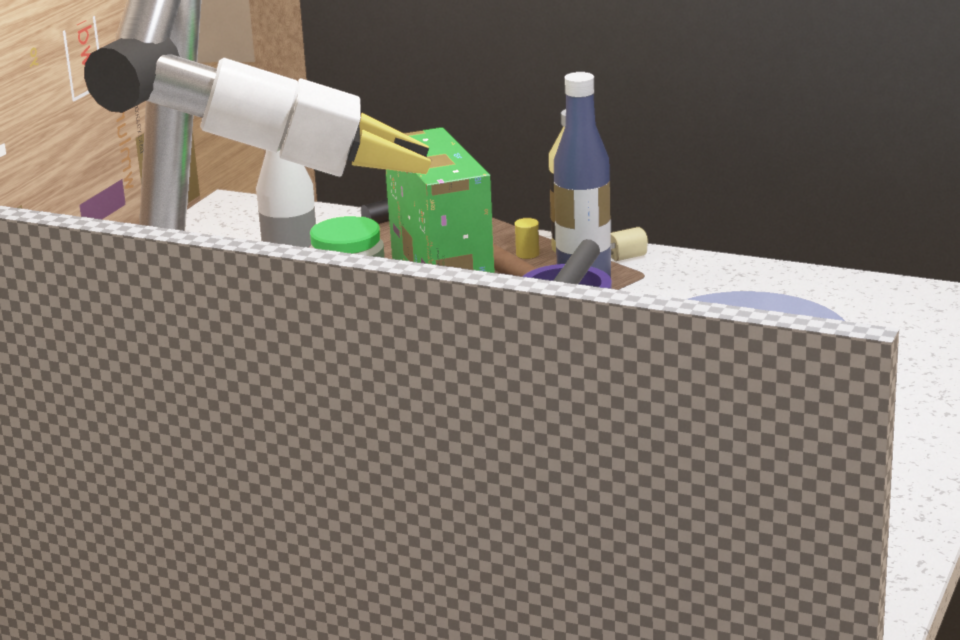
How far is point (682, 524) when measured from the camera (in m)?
1.267

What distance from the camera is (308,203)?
203.8 cm

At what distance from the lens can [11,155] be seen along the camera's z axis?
2.104 meters

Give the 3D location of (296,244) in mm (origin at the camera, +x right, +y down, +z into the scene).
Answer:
(-194, -80, 2044)

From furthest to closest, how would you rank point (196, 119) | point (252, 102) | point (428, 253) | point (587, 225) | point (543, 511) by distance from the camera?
point (196, 119) > point (587, 225) > point (428, 253) > point (252, 102) > point (543, 511)

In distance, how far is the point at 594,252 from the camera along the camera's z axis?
1.905m

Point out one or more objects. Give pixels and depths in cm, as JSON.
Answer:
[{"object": "cylinder", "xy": [527, 238], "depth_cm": 218.1}]

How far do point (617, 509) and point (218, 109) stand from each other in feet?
1.984

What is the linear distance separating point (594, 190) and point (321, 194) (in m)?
0.727

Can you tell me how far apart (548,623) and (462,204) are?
0.600 metres

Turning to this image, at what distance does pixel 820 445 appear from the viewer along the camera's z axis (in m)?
1.201

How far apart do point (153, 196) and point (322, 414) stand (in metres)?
0.602

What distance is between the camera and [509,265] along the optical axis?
2125 mm

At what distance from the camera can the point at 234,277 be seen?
133.7 centimetres

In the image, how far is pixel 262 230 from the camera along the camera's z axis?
205.1 centimetres

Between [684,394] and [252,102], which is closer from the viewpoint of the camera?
[684,394]

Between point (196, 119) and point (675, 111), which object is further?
point (196, 119)

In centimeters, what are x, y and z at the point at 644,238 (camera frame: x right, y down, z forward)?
(18.4, -9.1, 216.9)
